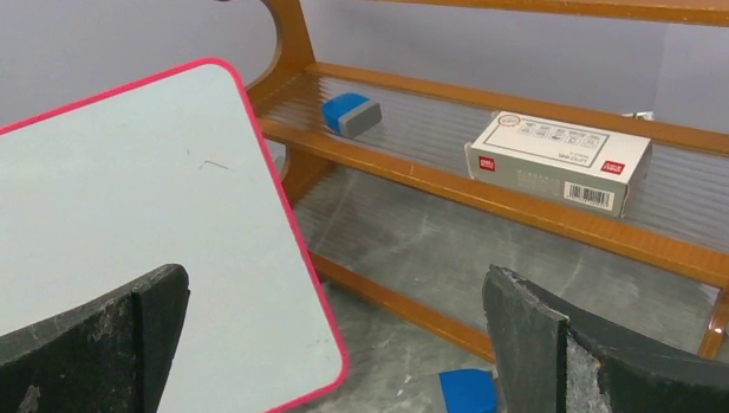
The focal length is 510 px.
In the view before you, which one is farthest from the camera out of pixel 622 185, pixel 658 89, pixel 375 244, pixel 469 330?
pixel 658 89

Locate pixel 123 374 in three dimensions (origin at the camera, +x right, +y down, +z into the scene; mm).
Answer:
(-52, 36, 109)

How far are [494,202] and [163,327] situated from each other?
0.299 metres

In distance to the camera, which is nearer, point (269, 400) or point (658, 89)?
point (269, 400)

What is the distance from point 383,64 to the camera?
2.255 ft

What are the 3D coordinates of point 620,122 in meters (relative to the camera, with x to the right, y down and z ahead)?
(0.209, -0.068, 0.421)

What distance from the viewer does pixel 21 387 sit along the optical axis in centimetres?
7.6

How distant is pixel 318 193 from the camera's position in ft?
2.267

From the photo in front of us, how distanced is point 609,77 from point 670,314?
344 millimetres

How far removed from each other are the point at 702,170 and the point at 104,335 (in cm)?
40.4

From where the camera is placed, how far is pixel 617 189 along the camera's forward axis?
335 millimetres

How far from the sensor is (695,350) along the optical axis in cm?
42.7

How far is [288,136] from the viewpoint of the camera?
19.84 inches

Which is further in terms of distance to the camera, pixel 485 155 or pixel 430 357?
pixel 430 357

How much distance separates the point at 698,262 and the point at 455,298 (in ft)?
0.797

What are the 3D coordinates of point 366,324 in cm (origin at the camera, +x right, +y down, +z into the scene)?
(0.2, 11.9, 51.4)

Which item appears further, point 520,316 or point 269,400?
point 269,400

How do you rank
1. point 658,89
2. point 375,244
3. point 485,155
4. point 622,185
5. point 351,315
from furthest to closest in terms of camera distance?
point 658,89, point 375,244, point 351,315, point 485,155, point 622,185

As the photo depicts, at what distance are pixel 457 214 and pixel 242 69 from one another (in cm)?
35.3

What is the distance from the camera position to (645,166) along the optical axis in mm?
361

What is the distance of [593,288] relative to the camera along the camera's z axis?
1.627 ft

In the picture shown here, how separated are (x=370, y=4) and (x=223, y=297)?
40.8cm

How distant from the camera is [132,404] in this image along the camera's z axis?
113mm
